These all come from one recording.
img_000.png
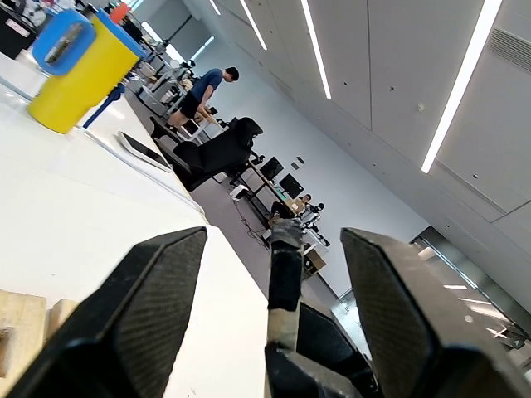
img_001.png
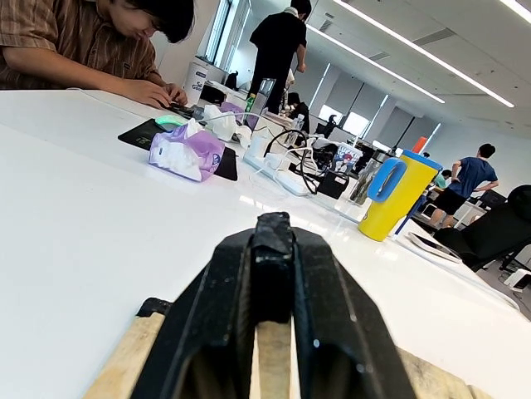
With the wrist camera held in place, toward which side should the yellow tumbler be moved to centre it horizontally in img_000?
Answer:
Right
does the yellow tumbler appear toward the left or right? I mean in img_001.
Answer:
Right
